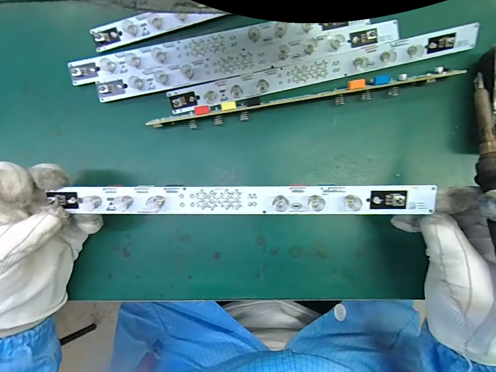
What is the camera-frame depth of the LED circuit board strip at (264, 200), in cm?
20.7
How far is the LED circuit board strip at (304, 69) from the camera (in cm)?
26.1
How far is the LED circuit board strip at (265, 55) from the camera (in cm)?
26.4
